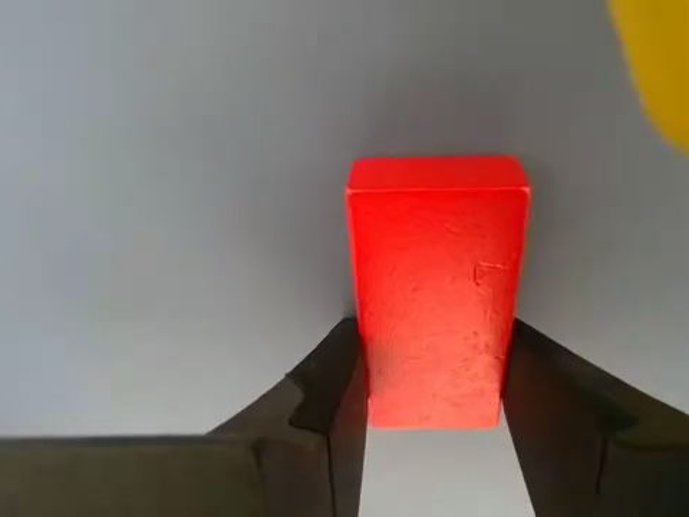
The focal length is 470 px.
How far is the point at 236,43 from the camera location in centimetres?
8.0

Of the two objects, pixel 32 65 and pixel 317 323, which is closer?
pixel 32 65

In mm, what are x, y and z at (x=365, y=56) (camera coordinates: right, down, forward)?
(4, -34, 79)

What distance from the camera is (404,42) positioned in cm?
7.7

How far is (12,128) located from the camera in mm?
92

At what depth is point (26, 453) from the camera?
3.7 centimetres

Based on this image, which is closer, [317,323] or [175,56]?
[175,56]

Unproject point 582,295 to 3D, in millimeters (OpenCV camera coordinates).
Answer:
(53, 8, 99)

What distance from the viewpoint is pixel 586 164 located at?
0.083 metres

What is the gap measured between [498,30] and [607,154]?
0.031 meters

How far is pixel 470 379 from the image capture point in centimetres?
9.6

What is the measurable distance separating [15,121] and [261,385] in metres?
0.077

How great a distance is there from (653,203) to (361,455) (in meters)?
0.076

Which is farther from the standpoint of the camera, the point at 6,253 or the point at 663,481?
the point at 6,253

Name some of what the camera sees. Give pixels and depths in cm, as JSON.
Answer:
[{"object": "red block", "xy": [437, 289], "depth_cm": 8.6}]

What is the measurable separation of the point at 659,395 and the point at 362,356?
83 millimetres

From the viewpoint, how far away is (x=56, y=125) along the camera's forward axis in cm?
9.1

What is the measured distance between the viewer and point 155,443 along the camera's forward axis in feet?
0.120
